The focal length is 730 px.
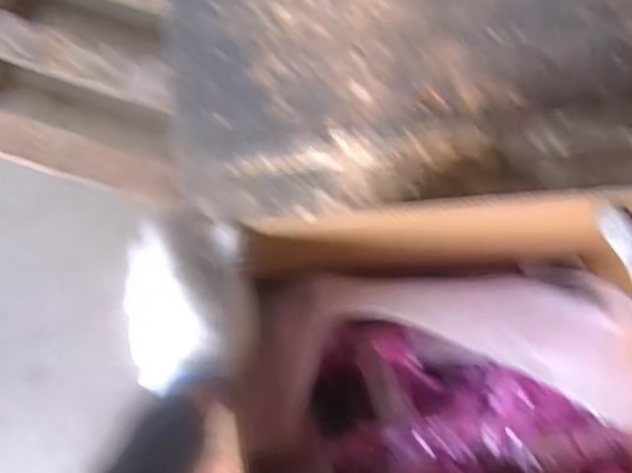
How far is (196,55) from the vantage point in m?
0.914

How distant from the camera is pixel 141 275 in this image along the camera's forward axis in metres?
0.535

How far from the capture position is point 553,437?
0.654 metres

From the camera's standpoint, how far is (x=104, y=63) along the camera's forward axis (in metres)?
1.351

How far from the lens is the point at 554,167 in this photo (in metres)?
0.864

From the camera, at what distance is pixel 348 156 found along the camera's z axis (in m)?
0.876

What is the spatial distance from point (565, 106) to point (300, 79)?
312mm

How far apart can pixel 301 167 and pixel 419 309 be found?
28.8 centimetres

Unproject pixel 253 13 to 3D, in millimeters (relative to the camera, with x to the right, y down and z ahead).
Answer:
(-76, -264, 917)

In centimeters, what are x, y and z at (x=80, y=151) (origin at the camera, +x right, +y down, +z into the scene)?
(-43.4, -15.0, 136.3)

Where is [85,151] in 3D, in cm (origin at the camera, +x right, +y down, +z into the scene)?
(-42.5, -15.0, 136.2)

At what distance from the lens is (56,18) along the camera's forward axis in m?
1.395

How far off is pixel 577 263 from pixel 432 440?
0.829 feet

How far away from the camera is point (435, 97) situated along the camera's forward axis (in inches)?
34.66

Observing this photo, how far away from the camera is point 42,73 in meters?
1.373
